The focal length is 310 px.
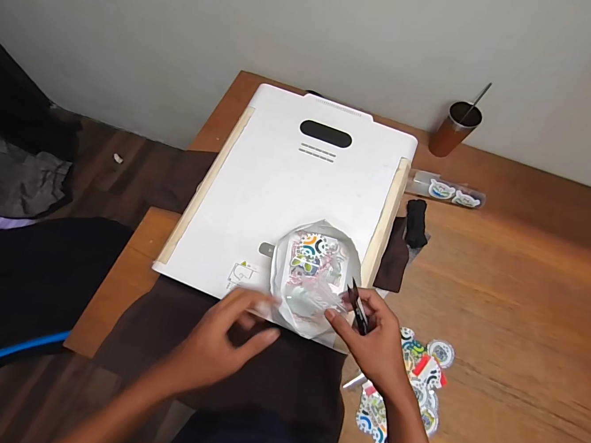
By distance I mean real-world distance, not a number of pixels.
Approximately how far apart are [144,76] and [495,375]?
200.4 cm

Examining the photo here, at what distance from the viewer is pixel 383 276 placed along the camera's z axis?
760 millimetres

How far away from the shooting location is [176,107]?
176.1 centimetres

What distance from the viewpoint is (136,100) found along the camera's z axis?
5.813ft

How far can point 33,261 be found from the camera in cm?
114.8

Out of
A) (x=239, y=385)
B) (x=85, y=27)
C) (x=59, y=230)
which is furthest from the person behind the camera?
(x=85, y=27)

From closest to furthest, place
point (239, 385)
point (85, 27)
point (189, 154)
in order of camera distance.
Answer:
point (239, 385) → point (189, 154) → point (85, 27)

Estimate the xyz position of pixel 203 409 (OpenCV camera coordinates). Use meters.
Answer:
(-0.184, 0.377, 0.625)

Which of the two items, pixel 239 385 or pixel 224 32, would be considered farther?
pixel 224 32

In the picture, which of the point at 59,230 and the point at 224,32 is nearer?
the point at 59,230

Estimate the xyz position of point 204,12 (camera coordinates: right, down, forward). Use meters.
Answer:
(-0.478, -1.101, 1.637)

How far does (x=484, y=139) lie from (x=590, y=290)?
0.93 metres

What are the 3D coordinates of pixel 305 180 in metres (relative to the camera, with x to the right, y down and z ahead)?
(0.022, -0.089, 0.673)

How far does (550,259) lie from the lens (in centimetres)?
80.1

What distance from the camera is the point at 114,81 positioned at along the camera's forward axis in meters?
1.75

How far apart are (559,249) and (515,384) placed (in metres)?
0.37

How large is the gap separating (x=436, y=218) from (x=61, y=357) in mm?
1606

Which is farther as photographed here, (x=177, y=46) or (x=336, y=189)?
(x=177, y=46)

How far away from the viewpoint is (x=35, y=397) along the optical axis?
1.32 metres

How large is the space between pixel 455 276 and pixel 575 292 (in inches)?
12.01

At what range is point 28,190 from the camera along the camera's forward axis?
1.64m

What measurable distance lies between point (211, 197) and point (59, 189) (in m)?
1.51

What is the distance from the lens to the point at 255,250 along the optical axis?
2.001ft
